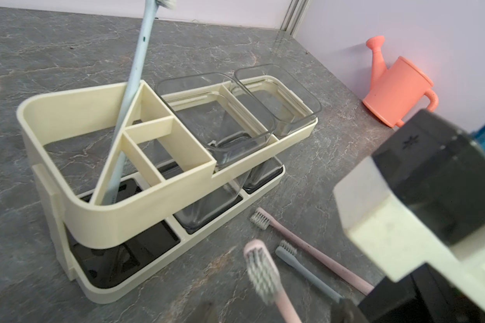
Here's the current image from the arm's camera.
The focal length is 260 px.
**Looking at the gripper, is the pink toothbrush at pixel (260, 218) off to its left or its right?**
left

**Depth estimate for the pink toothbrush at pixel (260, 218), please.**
approx. 286 millimetres

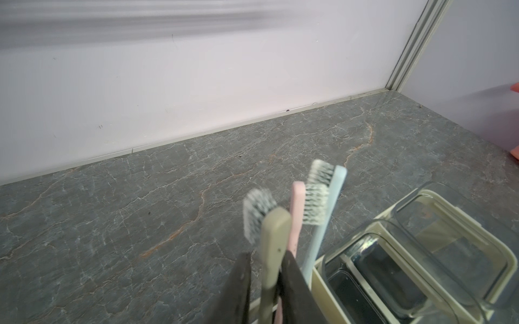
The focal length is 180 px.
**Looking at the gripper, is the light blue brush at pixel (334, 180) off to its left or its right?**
right

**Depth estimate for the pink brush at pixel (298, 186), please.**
approx. 80 millimetres

